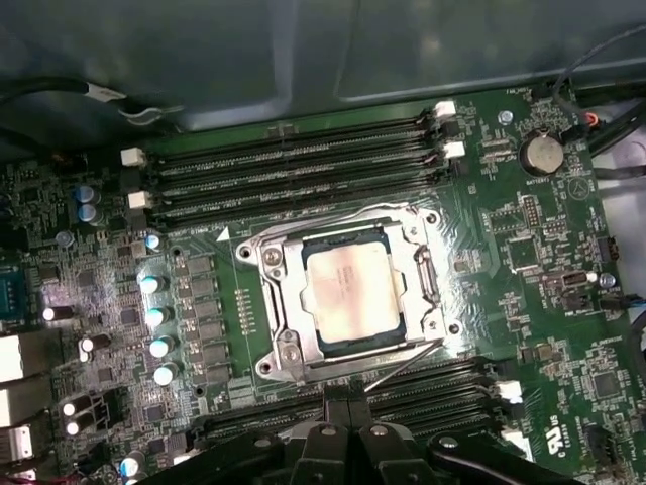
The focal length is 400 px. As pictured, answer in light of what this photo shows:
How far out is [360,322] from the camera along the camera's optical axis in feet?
0.615

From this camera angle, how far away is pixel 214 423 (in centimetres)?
18.1

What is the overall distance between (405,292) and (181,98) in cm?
13.4

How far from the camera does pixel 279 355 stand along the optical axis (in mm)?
186

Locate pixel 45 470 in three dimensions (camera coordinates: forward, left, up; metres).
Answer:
(0.169, 0.118, -0.096)

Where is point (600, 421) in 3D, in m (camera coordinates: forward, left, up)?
(0.202, -0.142, -0.089)

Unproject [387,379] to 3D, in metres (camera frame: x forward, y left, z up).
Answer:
(0.192, -0.032, -0.064)

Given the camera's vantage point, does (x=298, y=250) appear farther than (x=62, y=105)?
Yes

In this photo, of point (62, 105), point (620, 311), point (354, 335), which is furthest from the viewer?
point (620, 311)

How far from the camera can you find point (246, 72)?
0.528ft

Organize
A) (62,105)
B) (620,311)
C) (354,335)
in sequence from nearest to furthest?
(62,105)
(354,335)
(620,311)

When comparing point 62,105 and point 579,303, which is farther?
point 579,303

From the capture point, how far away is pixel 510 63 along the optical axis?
191 millimetres

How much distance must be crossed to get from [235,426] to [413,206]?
135 millimetres

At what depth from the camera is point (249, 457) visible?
96 millimetres

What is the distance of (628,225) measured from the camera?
8.99 inches

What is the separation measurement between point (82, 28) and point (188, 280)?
0.108m

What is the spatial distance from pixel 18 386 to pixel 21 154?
0.104 m

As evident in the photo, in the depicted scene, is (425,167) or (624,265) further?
(624,265)

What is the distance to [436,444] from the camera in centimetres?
10.3

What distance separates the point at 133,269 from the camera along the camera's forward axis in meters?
0.188

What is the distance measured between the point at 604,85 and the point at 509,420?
0.202m

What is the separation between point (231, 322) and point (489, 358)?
0.128 m
